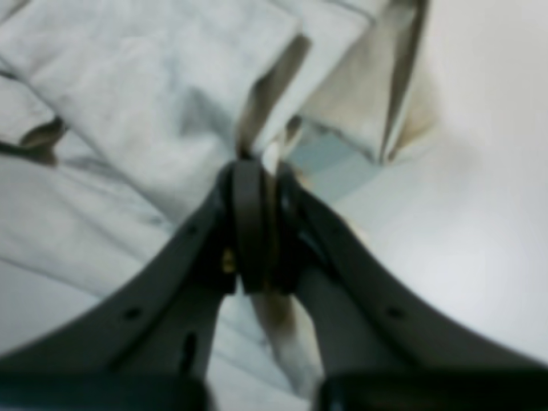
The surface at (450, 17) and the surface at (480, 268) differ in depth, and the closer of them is the surface at (450, 17).
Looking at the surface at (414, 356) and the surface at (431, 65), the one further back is the surface at (431, 65).
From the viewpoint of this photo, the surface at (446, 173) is 171 millimeters away.
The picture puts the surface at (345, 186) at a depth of 174 millimeters.
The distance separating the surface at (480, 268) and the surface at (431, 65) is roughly 115 millimeters.
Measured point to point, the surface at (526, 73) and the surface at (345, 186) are 106 millimeters apart.
